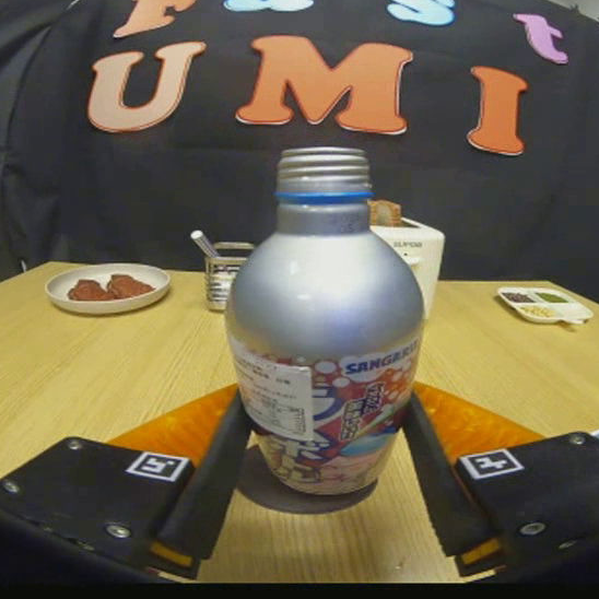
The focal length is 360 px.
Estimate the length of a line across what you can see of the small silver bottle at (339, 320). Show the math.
True size ≈ 5.9 cm
Edges: (226, 320), (423, 320)
Size in pixels = 423 − 226 = 197 px
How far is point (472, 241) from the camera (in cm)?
74.5
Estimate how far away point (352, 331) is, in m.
0.09
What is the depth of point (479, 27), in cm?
58.1
